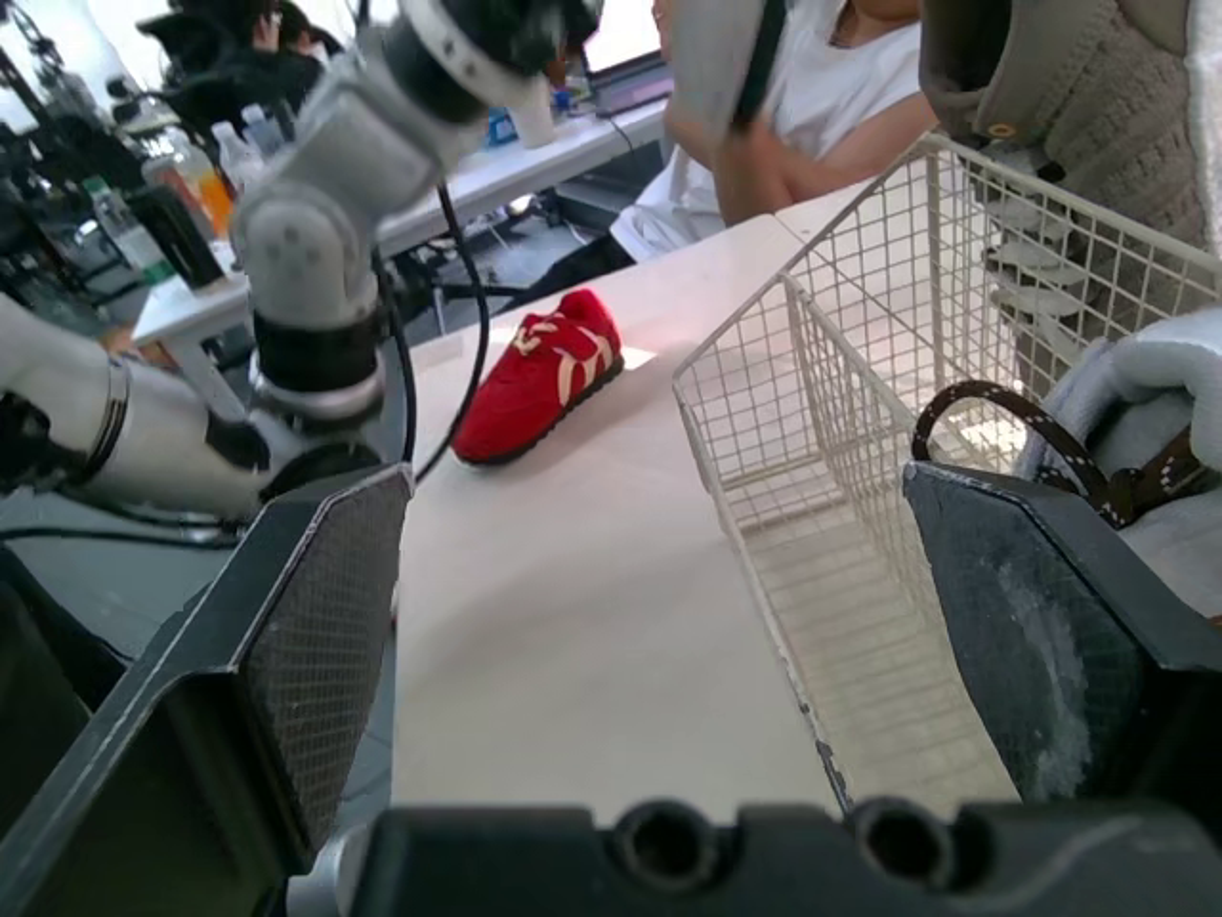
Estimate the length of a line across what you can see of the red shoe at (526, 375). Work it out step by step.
True size ≈ 6.7 cm
Edge pixels: (506, 352), (562, 417)
Size in the image = √((562 − 506)² + (417 − 352)²) = 86 px
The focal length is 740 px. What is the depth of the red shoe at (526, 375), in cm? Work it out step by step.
Depth = focal length × true size / size in the image = 740 × 6.7 / 86 = 57.7 cm
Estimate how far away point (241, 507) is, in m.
0.37
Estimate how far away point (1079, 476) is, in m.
0.15
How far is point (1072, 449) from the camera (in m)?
0.15
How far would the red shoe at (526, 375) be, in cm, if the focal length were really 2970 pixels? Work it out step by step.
Depth = focal length × true size / size in the image = 2970 × 6.7 / 86 = 231.4 cm
